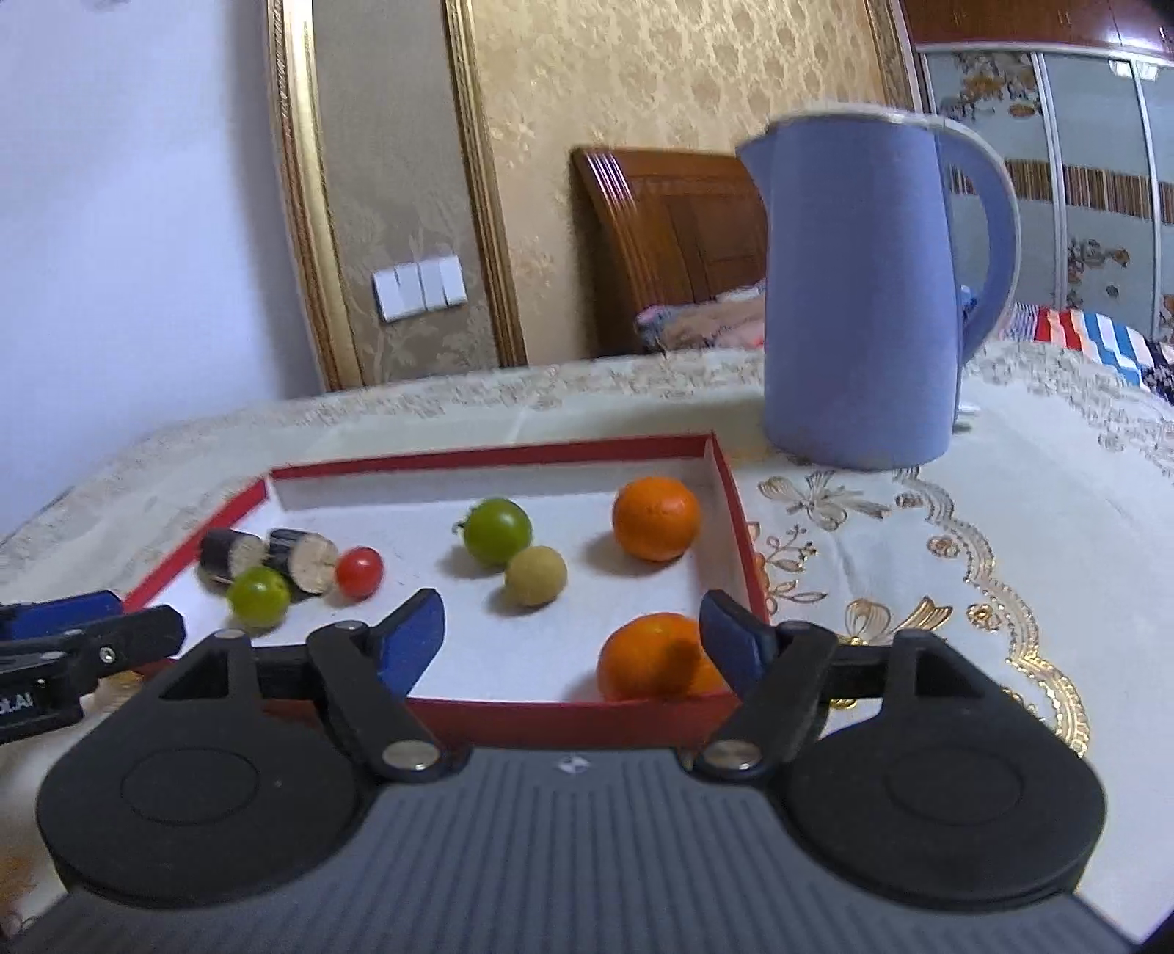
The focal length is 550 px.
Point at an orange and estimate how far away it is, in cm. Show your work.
Position in the image: (654, 511)
Endpoints: (612, 519), (700, 519)
Size in pixels = 700 - 612 = 88 px
Actual size ≈ 4.2 cm
Distance = focal length * actual size / size in pixels = 550 * 4.2 / 88 = 26.2 cm
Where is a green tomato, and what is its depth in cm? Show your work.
Position in the image: (495, 531)
Endpoints: (469, 552), (522, 509)
Size in pixels = sqrt((522 - 469)^2 + (552 - 509)^2) = 68 px
Actual size ≈ 3.5 cm
Distance = focal length * actual size / size in pixels = 550 * 3.5 / 68 = 28.3 cm
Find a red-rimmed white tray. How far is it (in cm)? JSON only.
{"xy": [511, 677], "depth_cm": 21.1}
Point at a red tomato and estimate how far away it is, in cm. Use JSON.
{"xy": [360, 568], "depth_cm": 26.5}
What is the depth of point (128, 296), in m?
0.727
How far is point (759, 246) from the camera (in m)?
1.409
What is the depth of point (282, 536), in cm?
27.6
